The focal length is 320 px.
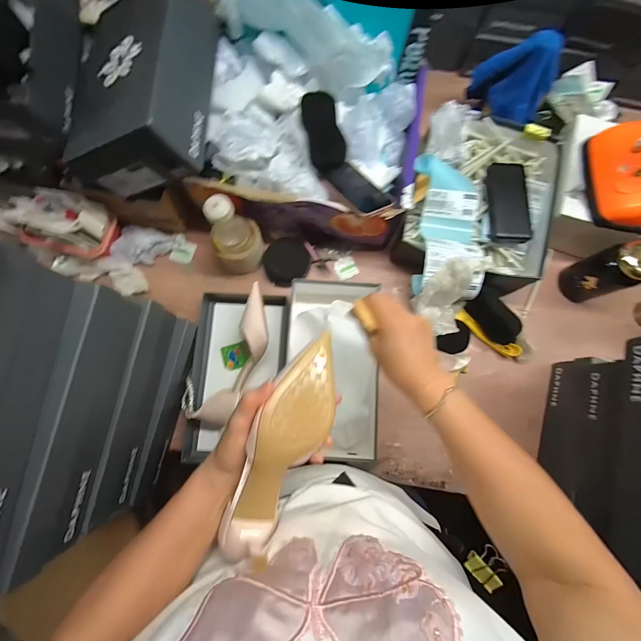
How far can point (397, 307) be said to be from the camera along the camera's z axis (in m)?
0.35

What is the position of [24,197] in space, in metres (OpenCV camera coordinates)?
(-0.560, -0.234, 0.601)

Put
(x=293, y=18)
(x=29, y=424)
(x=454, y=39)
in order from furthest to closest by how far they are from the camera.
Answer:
(x=454, y=39), (x=293, y=18), (x=29, y=424)

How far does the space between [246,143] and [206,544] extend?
1.880 ft

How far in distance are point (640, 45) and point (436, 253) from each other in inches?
21.44

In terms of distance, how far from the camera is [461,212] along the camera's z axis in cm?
60.3

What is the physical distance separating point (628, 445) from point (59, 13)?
3.325ft

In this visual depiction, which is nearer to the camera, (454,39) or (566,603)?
(566,603)

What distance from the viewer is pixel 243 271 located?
0.63 m

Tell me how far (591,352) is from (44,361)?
93.9 cm

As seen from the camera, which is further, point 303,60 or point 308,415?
point 303,60

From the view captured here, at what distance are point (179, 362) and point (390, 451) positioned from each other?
15.81 inches

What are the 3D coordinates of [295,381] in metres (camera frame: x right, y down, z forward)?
(-0.025, 0.061, 0.317)

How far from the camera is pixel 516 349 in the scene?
1.961 feet

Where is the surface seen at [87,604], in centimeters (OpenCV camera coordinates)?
(-19.8, 24.2, 27.0)

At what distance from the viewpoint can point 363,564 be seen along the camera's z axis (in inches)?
9.67

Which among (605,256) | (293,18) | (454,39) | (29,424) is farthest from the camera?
(454,39)

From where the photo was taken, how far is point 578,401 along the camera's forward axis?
0.52m

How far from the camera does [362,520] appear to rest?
31.8 cm

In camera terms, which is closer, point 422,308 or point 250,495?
point 250,495

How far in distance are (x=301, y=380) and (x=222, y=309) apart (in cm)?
37.0

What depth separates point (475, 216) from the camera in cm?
61.0

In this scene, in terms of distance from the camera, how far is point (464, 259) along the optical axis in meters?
0.54
